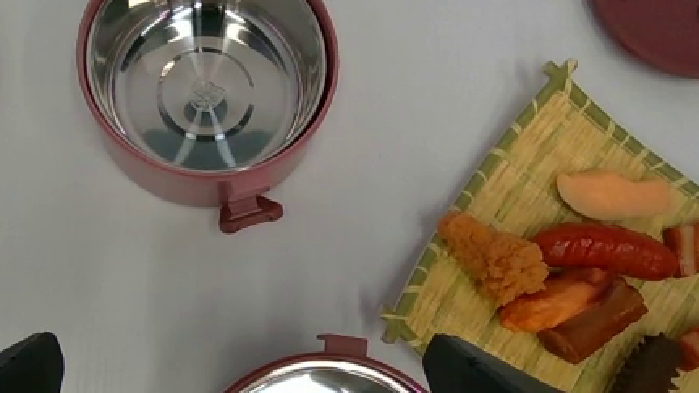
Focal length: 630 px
Compared to 4.7 centimetres, is the food seen at (x=504, y=262) wider?
=> no
longest dimension the food seen at (x=504, y=262)
[centimetres] Tell me briefly.
=> It measures roughly 6.1 centimetres.
What depth would a depth sensor at the camera report for the food seen at (x=504, y=262), in centimetres? Tell me briefly.
=> It's 37.1 centimetres away.
